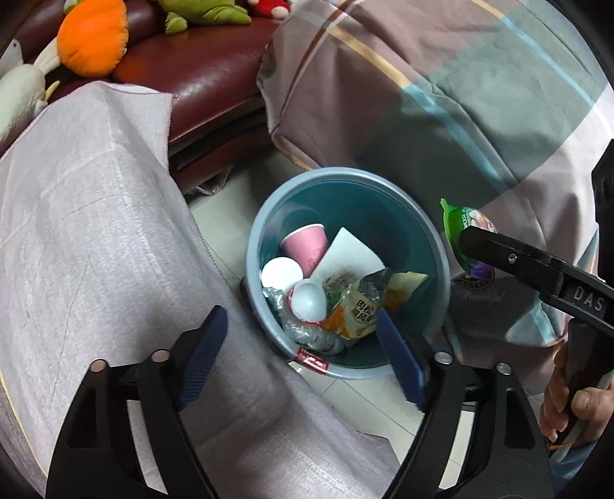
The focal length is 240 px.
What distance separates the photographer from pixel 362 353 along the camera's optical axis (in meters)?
0.262

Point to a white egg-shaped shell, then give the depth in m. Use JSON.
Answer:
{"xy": [309, 299], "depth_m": 0.260}

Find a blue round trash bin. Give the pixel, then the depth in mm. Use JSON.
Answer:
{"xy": [441, 265], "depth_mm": 247}

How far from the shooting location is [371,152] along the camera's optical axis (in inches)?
11.27

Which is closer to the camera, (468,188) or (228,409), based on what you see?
(228,409)

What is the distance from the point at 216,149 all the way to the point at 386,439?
0.659 meters

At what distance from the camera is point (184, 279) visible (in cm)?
14.3

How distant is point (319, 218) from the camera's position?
33.9cm

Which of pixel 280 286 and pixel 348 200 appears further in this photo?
pixel 348 200

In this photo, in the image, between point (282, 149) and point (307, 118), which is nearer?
point (307, 118)

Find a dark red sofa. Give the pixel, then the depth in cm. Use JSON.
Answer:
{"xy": [200, 73], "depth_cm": 34.2}

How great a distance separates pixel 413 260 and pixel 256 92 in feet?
1.467

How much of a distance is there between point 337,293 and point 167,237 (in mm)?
205

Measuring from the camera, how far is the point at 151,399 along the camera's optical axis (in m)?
0.048

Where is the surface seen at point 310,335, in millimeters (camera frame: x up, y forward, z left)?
(-103, 269, -12)

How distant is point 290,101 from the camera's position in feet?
0.953

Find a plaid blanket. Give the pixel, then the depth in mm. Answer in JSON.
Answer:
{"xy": [441, 96], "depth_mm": 174}

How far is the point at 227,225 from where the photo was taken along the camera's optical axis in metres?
0.688

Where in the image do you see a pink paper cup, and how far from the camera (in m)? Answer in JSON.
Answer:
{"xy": [307, 246], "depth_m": 0.322}

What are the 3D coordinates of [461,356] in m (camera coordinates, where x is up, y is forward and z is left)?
(-0.203, 0.337, -0.306)

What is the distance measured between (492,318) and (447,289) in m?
0.126

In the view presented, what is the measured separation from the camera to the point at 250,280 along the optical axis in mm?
200
